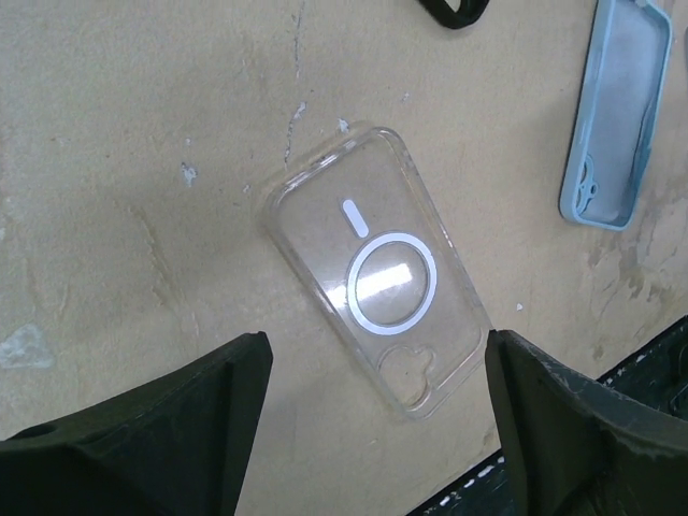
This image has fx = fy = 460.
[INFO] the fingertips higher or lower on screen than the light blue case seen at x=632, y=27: lower
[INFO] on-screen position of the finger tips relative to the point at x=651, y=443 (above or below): above
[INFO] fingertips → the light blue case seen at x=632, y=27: 29.3 cm
